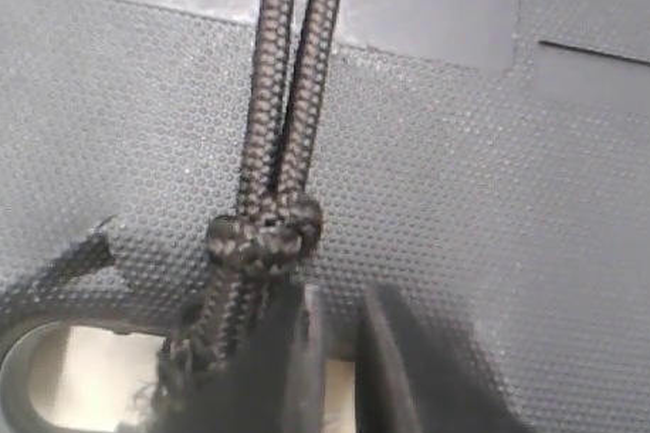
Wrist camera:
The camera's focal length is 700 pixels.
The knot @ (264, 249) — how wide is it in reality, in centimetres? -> 1 cm
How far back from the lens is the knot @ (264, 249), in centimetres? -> 13 cm
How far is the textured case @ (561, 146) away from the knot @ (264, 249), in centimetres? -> 7 cm
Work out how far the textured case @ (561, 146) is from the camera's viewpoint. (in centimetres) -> 15 cm
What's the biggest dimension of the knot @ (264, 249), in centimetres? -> 2 cm
